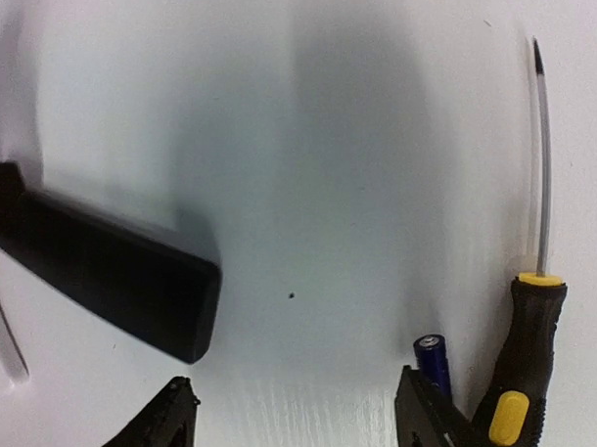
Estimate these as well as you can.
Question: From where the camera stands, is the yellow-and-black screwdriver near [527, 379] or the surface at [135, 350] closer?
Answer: The yellow-and-black screwdriver near [527, 379]

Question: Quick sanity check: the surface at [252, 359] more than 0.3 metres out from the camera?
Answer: No

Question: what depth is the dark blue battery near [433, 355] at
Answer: Approx. 0.091 metres

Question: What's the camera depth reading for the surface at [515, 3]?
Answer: Approx. 0.084 metres

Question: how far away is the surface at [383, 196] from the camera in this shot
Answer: Approx. 0.101 metres

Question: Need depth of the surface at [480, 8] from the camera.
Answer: Approx. 0.087 metres

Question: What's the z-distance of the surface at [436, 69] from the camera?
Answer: Approx. 0.093 metres

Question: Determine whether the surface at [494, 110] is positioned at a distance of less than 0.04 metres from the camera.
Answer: No

